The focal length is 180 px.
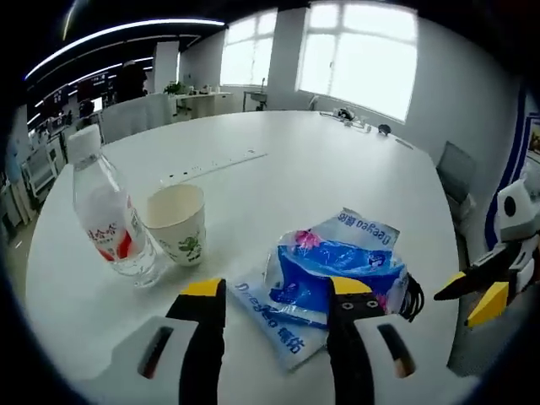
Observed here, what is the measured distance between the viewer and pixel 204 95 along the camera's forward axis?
2.561 meters

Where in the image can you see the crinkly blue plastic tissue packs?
(337, 270)

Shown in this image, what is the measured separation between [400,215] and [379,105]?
2.174 metres

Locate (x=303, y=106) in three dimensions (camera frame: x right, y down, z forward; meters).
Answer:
(0.424, -1.447, 2.457)

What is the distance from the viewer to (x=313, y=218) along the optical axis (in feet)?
0.944

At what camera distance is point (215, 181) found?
1.113 ft

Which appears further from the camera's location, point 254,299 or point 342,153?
point 342,153

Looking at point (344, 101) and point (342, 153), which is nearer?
point (342, 153)

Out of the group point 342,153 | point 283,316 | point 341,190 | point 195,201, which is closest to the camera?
point 283,316

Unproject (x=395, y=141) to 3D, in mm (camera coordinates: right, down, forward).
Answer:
(941, -467, 1116)

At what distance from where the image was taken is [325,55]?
1.882m

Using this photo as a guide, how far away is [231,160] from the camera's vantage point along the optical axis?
0.423 meters

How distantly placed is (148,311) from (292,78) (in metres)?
3.061

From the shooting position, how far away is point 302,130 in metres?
0.758

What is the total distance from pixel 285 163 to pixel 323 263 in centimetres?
30.9

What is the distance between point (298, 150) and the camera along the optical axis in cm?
53.4

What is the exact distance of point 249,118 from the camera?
2.777ft

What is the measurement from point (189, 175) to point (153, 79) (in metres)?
5.850
